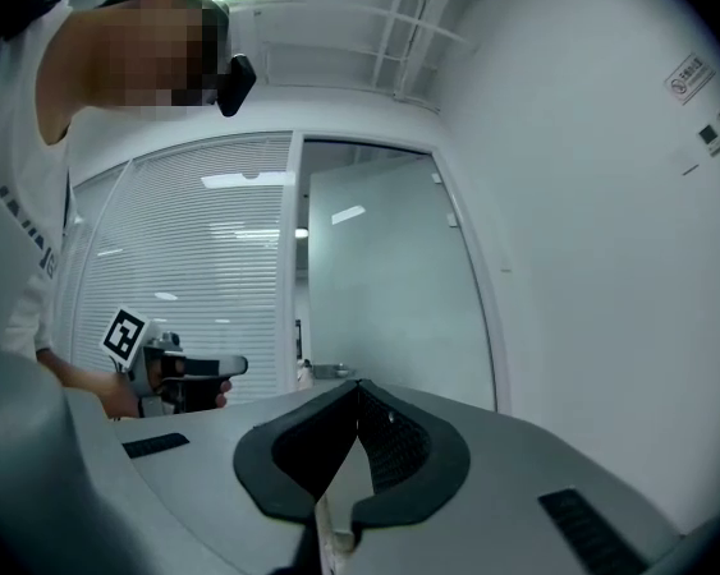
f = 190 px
Question: the spot at pixel (438,120) further from lens than the spot at pixel (407,214)
Answer: yep

Question: the spot at pixel (273,128) further from lens than the spot at pixel (274,261)
Answer: yep

Question: the spot at pixel (233,159) further from lens than the spot at pixel (404,124)
Answer: nope

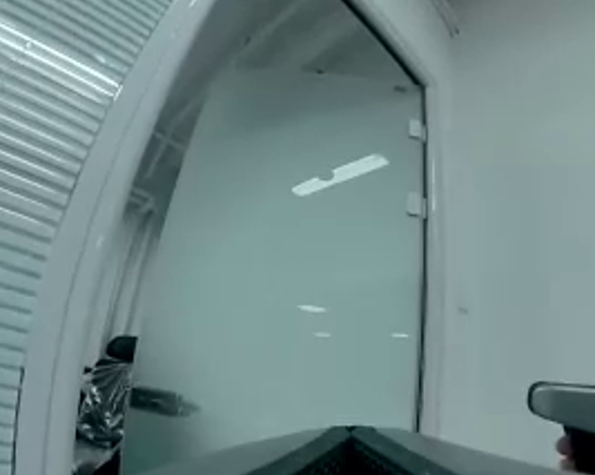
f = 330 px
Question: the spot at pixel (223,346) further from lens than the spot at pixel (335,212)
Answer: nope

Question: the spot at pixel (384,157) further from lens than the spot at pixel (364,308)
Answer: yep

Question: the spot at pixel (495,268) further from lens than the spot at pixel (573,373)
Answer: yep

